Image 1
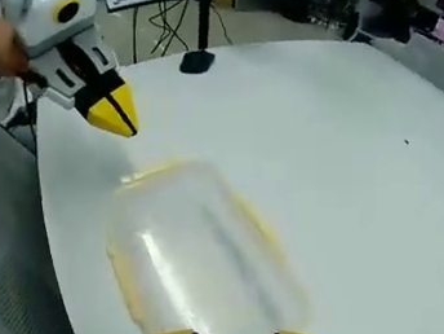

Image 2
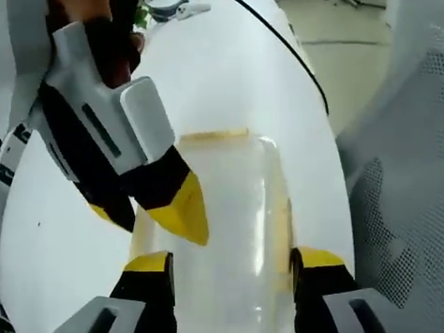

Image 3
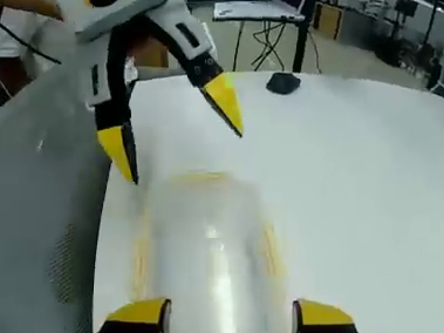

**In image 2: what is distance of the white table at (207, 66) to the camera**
0.344m

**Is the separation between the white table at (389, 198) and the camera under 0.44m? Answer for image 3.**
yes

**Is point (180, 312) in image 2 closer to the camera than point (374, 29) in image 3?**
yes

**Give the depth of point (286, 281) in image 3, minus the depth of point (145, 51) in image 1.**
-2.154m

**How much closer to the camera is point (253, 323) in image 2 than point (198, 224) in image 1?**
0.139m

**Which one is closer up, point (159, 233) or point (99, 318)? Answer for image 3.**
point (99, 318)

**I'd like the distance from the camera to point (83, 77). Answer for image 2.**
0.052m

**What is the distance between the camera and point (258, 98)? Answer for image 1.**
0.487m

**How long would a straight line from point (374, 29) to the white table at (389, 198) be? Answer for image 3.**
4.985m

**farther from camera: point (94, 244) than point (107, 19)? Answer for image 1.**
no

